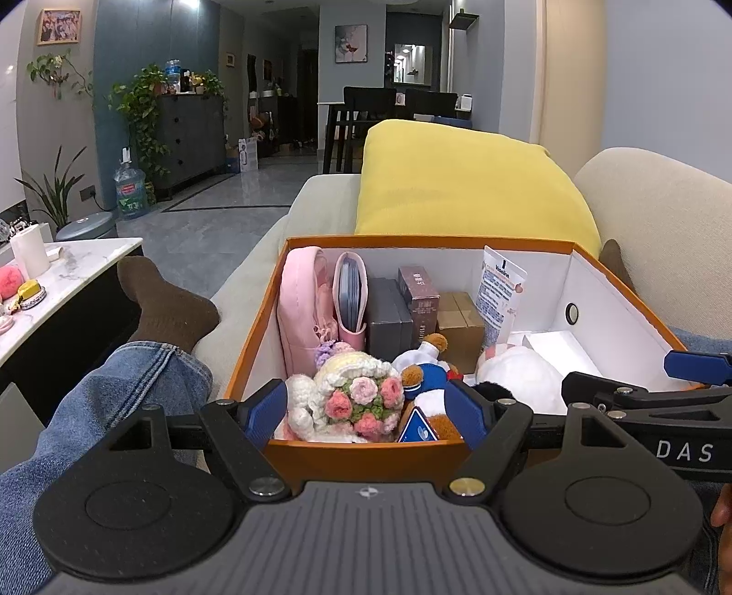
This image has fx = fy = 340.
<question>Is the pink card case at (349, 293) set back farther from the camera than the orange box at (366, 455)?</question>
<answer>Yes</answer>
<question>I'm wondering how far the pink pouch at (300, 301) is from the orange box at (366, 455). [centimetres] Roughly is fine.</question>
<answer>I get 14 cm.</answer>
<question>Given the brown carton at (462, 320) and the crochet flower bouquet at (361, 403), return the one closer to the camera.</question>
<answer>The closer one is the crochet flower bouquet.</answer>
<question>I want to know how far the brown carton at (462, 320) is from the small duck toy at (421, 371). [centimetres] Roughly is fine.</question>
<answer>9 cm or so.</answer>
<question>Give the depth of the pink pouch at (300, 301) relative to the camera. [centimetres] Roughly is fine.</question>
<answer>It's about 24 cm away.</answer>
